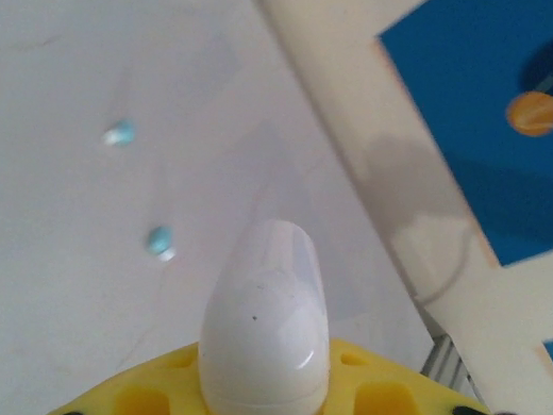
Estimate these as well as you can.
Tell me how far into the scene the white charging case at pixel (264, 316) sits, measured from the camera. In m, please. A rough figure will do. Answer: Approximately 0.06 meters
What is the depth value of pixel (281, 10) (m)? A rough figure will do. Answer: Approximately 0.77 meters
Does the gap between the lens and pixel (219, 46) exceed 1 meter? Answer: No
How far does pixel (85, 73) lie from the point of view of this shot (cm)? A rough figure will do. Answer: Approximately 36 centimeters
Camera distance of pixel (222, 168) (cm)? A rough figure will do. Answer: Approximately 44 centimeters
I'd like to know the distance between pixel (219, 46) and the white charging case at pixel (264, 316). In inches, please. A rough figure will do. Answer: Approximately 22 inches
